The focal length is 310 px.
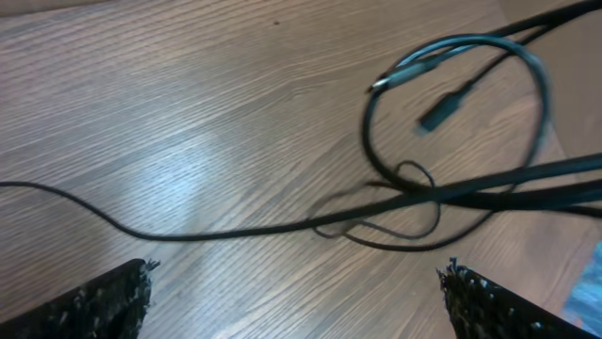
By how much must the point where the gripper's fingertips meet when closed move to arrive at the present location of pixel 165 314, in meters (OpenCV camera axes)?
(-0.139, 0.114, 0.216)

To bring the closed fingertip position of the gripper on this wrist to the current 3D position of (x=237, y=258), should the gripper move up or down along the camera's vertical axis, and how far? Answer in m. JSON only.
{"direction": "down", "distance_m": 0.069}

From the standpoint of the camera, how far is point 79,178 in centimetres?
29.7

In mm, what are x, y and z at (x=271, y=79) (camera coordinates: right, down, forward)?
(-41, -122, 412)

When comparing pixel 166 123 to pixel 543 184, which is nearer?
pixel 166 123

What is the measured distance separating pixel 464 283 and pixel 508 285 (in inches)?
24.72

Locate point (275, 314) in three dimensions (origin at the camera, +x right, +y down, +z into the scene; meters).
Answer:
(-0.032, 0.172, 0.364)

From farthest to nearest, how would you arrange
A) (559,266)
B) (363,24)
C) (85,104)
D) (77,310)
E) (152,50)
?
1. (559,266)
2. (363,24)
3. (152,50)
4. (85,104)
5. (77,310)

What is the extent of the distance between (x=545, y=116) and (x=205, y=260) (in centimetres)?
85.6

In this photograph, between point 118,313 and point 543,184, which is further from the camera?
point 543,184

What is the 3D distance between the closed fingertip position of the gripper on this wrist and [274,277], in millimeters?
293

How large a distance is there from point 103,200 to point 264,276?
0.192 meters

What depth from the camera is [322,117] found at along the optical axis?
441 mm

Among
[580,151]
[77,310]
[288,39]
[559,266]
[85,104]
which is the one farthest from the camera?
[580,151]

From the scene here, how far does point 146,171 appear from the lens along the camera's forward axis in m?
0.324

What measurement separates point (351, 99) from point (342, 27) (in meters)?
0.120

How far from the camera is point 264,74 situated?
40.9 centimetres

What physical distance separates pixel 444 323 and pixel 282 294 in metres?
0.292

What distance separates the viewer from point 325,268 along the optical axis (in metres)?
0.404

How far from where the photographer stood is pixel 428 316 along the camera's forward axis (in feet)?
1.549

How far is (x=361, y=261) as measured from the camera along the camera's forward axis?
0.432 m

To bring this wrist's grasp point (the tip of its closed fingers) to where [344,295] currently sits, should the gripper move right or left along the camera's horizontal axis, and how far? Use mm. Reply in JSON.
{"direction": "right", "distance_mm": 59}

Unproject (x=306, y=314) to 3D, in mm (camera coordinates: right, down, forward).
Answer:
(5, 180, 381)

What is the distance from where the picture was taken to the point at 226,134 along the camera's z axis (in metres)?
0.371

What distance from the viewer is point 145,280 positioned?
9.4 cm

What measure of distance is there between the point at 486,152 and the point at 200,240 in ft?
1.867

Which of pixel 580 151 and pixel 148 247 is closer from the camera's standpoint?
pixel 148 247
